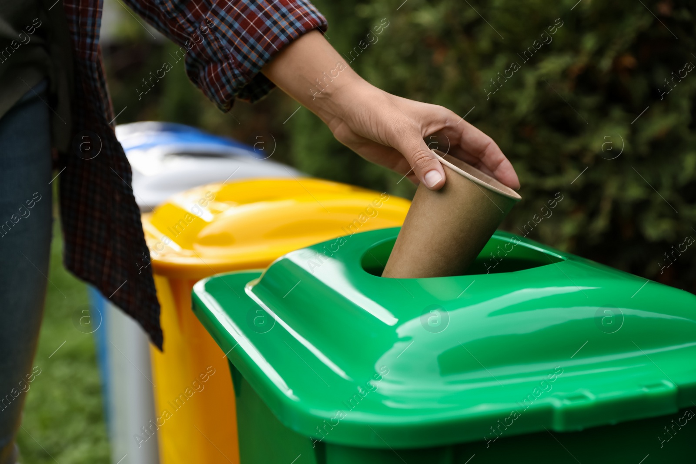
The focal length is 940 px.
Judging by depth only, is the white bin lid at [186, 160] nearer to the viewer than the paper cup rim?
Options: Yes | No
Answer:
No
For this image, determine the depth of the brown paper cup.
Options: 347.2 centimetres | 165.1 centimetres | 78.6 centimetres
Answer:
78.6 centimetres
Please tell me the depth of the surface at [544, 325] as seen from the camera.
Options: 161.1 centimetres | 351.5 centimetres | 33.9 centimetres | 73.9 centimetres
Answer:
73.9 centimetres
How far apart, point to point, are the paper cup rim at [477, 176] and the white bin lid at [186, 160]?
Options: 37.7 centimetres | 70.9 centimetres
Answer:
70.9 centimetres
For this image, determine the depth of the surface at [4, 50].
Options: 56.5 centimetres | 24.1 centimetres | 36.9 centimetres | 86.4 centimetres
Answer:
86.4 centimetres
From the camera, how far is the surface at [525, 248]?
Options: 92.2 centimetres | 139.9 centimetres
Answer:
92.2 centimetres
How far is the brown paper cup at [449, 223] located from the surface at [606, 188]?
Options: 46.7 centimetres | 19.0 centimetres | 29.8 centimetres | 73.2 centimetres
Answer:
73.2 centimetres
